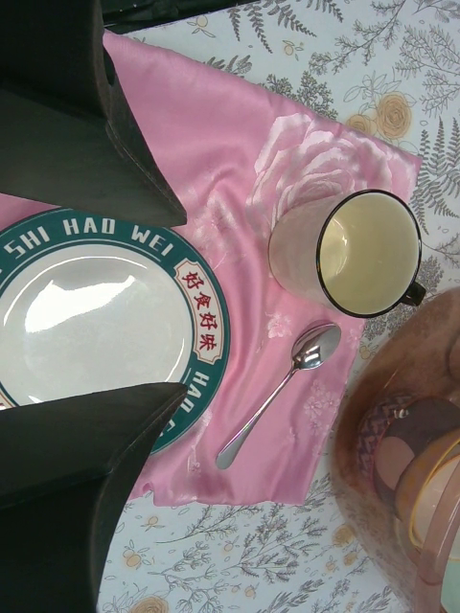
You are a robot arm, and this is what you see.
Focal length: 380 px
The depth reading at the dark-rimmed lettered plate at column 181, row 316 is 30cm.
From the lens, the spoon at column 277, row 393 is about 35cm away.
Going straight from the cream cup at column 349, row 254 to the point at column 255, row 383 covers 14cm.
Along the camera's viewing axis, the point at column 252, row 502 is 36cm out.
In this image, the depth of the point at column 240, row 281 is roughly 31cm.
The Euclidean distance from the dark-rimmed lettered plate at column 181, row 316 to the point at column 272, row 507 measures 23cm.
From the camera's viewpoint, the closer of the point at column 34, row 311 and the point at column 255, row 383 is the point at column 34, row 311.
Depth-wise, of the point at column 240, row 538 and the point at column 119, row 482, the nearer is the point at column 119, row 482.
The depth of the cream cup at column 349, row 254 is 34cm.
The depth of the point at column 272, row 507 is 38cm.
